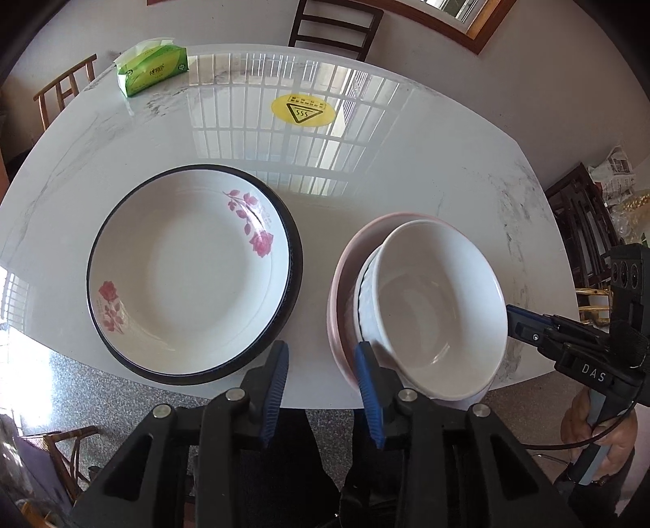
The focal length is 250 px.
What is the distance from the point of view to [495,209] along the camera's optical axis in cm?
34.4

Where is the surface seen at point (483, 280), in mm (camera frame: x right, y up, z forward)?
(124, 0, 161)

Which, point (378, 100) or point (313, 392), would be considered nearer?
point (313, 392)

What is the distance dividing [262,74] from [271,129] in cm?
18.8

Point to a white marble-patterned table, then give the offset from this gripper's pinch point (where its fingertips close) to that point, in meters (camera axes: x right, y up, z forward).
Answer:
(427, 162), offset (0.165, 0.219, 0.200)

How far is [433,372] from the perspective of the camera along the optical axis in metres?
0.155

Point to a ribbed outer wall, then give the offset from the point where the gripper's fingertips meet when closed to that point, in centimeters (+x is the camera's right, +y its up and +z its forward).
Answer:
(367,296), offset (2.5, 2.7, 0.1)

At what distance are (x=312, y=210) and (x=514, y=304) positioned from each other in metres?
0.315

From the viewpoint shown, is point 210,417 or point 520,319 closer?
point 210,417

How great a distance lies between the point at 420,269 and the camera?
177 mm

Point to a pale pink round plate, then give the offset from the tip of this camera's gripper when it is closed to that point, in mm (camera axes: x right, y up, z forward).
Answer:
(341,280), offset (13, 35, 18)

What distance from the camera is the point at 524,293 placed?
11.80 inches

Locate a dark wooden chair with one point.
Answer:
(334, 24)

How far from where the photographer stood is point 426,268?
0.579 ft

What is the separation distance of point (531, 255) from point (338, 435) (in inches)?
32.62

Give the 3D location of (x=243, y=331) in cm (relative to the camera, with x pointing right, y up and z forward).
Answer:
(-5.7, -3.7, 17.5)

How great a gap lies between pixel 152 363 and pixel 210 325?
5.6cm

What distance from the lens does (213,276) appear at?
0.193 meters

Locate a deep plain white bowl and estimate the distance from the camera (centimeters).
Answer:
[439, 305], 18.2 centimeters

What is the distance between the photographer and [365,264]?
0.149 meters

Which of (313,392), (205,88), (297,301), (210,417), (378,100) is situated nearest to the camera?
(210,417)

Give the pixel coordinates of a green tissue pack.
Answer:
(152,73)

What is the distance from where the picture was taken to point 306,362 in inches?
7.90
